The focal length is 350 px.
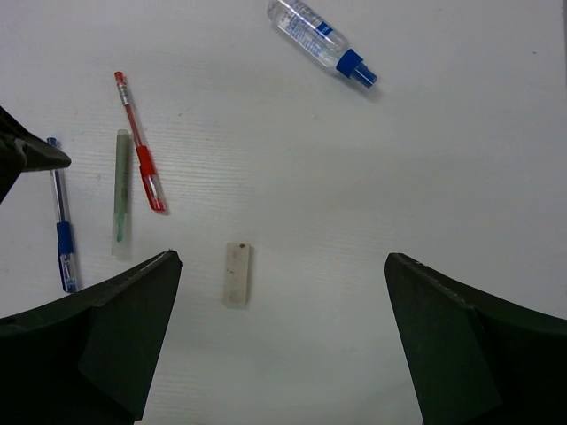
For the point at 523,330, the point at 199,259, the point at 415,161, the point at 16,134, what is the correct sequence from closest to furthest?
1. the point at 523,330
2. the point at 16,134
3. the point at 199,259
4. the point at 415,161

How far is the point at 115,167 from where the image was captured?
1.074 ft

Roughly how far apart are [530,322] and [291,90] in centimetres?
31.3

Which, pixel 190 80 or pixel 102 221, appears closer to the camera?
pixel 102 221

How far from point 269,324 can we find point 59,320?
0.800 feet

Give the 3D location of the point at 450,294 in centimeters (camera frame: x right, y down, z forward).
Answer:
(4.5, 2.2, 9.2)

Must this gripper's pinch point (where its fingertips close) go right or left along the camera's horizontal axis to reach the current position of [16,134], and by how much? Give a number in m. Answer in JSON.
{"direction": "left", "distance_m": 0.139}

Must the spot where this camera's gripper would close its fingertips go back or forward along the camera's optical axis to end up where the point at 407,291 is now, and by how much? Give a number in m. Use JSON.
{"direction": "back", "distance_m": 0.028}

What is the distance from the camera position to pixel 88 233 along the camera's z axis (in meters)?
0.315

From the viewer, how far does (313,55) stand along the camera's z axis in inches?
13.50

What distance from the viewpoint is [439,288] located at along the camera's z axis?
9.8 cm

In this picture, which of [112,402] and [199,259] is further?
[199,259]

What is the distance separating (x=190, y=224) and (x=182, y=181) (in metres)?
0.042

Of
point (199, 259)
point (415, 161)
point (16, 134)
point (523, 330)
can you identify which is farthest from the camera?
point (415, 161)

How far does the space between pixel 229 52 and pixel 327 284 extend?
24.8 centimetres

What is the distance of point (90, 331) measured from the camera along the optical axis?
84 millimetres

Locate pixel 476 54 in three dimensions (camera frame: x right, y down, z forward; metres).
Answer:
(0.203, -0.163, 0.358)

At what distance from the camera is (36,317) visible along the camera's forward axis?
77mm

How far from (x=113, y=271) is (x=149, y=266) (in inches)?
8.46

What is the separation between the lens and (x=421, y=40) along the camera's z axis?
14.14 inches

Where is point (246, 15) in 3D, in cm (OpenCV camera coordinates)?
(-3.5, -20.4, 36.1)

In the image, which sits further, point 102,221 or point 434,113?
point 434,113

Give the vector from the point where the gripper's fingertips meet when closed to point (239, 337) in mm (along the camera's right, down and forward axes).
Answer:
(-35, 89, 152)

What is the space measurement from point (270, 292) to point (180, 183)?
5.13 inches

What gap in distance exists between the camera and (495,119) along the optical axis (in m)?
0.344

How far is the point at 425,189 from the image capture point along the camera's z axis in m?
0.329

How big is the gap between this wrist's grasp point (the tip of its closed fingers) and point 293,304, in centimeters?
17.0
